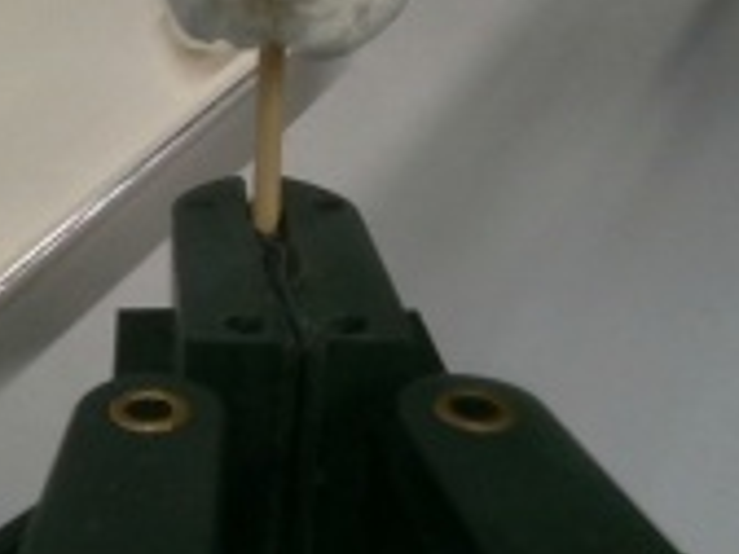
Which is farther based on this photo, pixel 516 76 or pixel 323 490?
pixel 516 76

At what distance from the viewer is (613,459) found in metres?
0.18

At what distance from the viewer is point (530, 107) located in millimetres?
230

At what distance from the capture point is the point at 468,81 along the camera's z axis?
23.1 centimetres

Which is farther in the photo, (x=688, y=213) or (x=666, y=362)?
(x=688, y=213)

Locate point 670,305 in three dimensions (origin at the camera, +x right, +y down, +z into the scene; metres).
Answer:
(0.057, 0.005, 0.203)

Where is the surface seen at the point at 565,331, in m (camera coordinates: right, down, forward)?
(0.035, 0.010, 0.193)

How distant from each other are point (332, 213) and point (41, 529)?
5.3cm

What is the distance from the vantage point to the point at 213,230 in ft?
0.32

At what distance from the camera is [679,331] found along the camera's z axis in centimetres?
20.0

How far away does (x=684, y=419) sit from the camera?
18.7 centimetres

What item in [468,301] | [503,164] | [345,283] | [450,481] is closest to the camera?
[450,481]

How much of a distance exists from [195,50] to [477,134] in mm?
66

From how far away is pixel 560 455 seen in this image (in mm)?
71

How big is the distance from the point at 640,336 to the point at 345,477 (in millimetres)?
126

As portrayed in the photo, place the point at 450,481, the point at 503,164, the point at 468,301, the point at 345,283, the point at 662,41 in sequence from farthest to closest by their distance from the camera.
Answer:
the point at 662,41 > the point at 503,164 > the point at 468,301 > the point at 345,283 > the point at 450,481

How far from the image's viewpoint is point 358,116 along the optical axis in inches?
8.46

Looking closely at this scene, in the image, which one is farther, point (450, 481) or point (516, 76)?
point (516, 76)

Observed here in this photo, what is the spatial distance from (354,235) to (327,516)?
2.9 centimetres

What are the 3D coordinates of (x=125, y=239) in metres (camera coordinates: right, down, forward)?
(-0.047, -0.007, 0.179)

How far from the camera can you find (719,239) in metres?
0.22

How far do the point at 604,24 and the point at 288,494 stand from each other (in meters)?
0.20

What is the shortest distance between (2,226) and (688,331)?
0.435 feet
